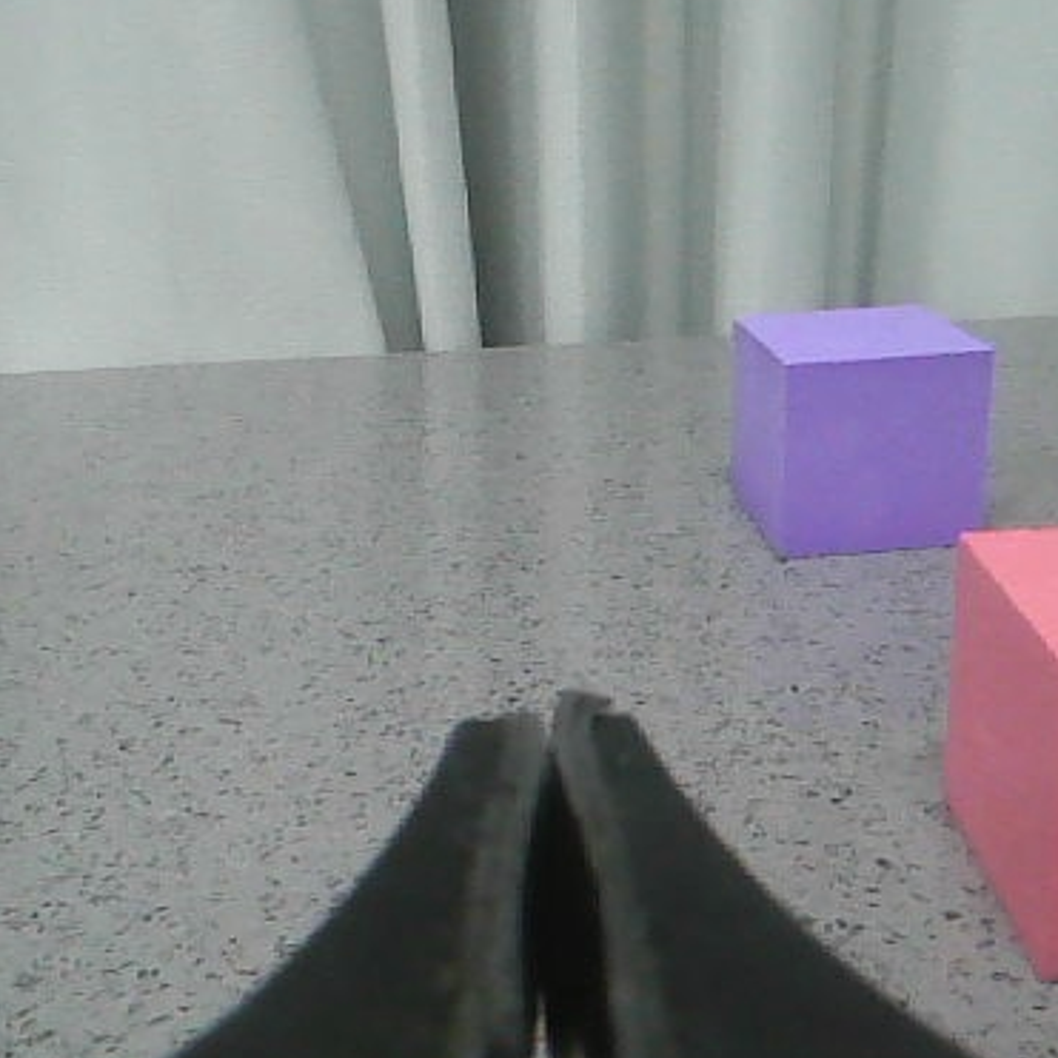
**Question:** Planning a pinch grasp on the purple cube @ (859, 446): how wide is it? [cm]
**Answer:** 7.9 cm.

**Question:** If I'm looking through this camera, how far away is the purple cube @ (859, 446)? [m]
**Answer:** 0.401 m.

